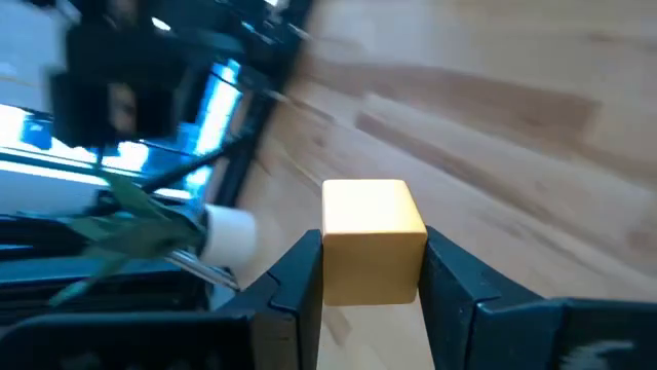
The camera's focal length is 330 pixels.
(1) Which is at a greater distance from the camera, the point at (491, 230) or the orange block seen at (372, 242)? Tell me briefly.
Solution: the point at (491, 230)
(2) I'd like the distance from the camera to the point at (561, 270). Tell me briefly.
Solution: 21.6 centimeters from the camera.
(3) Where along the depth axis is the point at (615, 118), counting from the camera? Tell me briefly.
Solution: Its depth is about 21.0 centimeters.
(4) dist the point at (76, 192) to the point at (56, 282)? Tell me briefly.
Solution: roughly 116.1 centimeters
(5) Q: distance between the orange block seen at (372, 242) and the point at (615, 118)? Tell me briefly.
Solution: Roughly 21.3 centimeters in a straight line.
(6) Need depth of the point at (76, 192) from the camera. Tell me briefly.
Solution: About 298.7 centimeters from the camera.
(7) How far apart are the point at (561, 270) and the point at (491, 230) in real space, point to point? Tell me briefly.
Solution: That's roughly 5.3 centimeters.
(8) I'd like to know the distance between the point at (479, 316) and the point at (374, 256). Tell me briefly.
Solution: They're about 3.6 centimeters apart.
